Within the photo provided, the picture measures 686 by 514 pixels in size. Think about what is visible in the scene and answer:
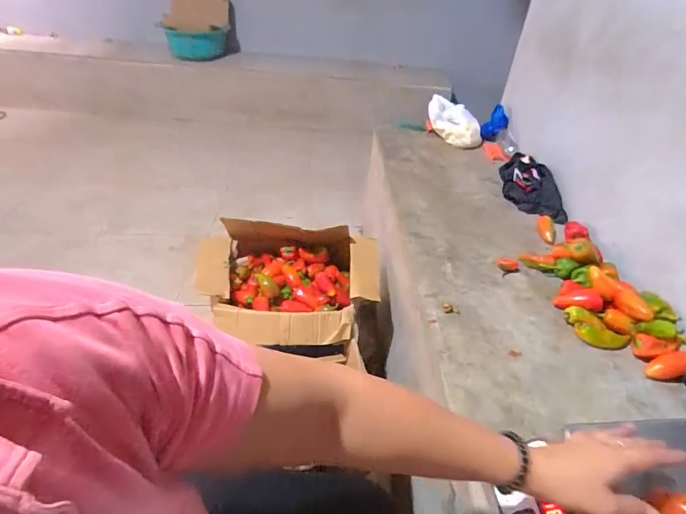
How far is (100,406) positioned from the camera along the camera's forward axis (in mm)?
191

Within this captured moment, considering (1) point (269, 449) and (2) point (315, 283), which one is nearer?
(1) point (269, 449)

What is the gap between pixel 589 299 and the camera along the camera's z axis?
75.9cm

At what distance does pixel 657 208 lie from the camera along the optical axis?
77.0 centimetres

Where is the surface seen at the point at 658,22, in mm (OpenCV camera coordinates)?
(599, -445, 756)

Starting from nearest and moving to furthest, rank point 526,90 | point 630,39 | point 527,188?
point 630,39 → point 527,188 → point 526,90

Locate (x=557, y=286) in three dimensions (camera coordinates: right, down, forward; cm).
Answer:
(44.5, 6.2, 82.6)

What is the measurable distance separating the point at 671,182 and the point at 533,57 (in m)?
0.593

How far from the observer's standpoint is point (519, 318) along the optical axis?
75.7 centimetres

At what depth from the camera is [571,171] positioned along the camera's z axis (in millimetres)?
1019

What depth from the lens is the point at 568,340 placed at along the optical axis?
0.724m

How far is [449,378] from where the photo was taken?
0.654m

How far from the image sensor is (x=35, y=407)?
0.555 feet

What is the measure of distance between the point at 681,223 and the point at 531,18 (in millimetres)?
717

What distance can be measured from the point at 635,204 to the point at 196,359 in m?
0.923

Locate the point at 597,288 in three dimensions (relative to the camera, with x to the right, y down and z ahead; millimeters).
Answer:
(497, 62, 772)

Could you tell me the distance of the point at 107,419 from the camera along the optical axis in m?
0.194

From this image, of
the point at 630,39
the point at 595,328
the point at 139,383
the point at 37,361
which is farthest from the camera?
the point at 630,39

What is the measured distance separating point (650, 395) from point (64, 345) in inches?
31.80

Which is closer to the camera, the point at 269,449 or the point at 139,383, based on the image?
the point at 139,383

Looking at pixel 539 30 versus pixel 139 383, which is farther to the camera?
pixel 539 30

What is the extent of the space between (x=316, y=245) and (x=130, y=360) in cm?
93.5

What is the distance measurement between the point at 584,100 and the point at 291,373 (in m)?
1.036
